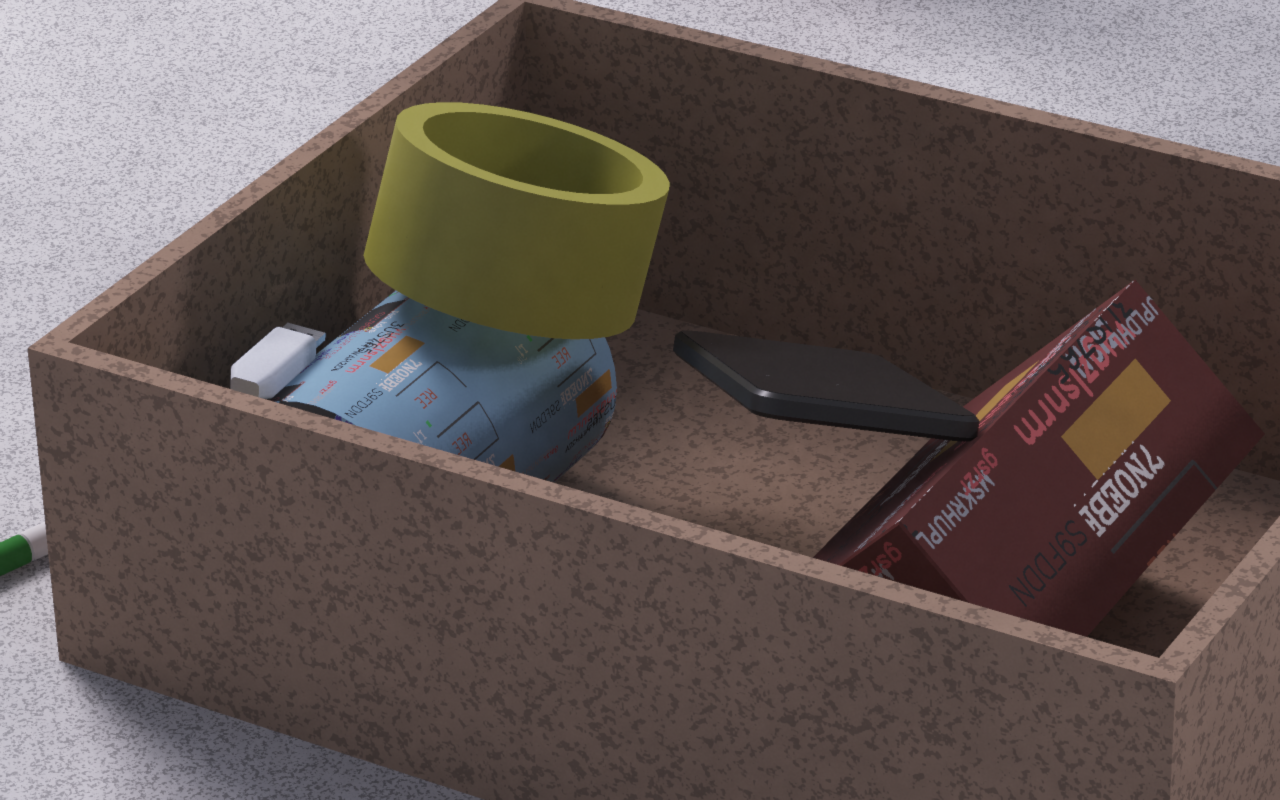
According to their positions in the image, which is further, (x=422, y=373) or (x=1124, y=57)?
(x=1124, y=57)

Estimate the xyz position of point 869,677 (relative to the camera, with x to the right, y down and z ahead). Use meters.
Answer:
(0.067, 0.081, 1.357)

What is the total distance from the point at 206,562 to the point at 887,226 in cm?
30.6

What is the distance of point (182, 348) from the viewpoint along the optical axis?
153.9cm

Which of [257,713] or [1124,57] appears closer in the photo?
[257,713]

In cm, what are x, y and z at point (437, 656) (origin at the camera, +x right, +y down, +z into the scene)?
(-6.3, 8.0, 144.5)

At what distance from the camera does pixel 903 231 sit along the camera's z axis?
1646mm

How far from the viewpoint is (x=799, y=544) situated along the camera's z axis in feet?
5.20

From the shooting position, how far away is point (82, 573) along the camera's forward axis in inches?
59.50

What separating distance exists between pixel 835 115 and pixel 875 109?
17 mm

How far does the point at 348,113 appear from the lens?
1.61 metres

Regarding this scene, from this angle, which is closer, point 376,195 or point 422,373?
point 422,373

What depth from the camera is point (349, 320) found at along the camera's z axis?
1.63 metres

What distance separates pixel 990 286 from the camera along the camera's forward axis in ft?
5.37

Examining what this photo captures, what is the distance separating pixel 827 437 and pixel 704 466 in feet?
0.16

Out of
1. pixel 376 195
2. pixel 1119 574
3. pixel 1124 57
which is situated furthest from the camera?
pixel 1124 57

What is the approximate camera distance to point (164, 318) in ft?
5.00

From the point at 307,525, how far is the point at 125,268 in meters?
0.34

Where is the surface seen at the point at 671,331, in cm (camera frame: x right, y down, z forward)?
(1.2, -2.5, 171.1)

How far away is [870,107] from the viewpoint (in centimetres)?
162.9

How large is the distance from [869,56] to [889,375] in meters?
0.42

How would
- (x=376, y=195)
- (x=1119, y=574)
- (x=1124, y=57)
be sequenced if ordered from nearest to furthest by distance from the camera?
(x=1119, y=574) → (x=376, y=195) → (x=1124, y=57)

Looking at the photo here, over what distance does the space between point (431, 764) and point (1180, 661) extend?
10.81 inches
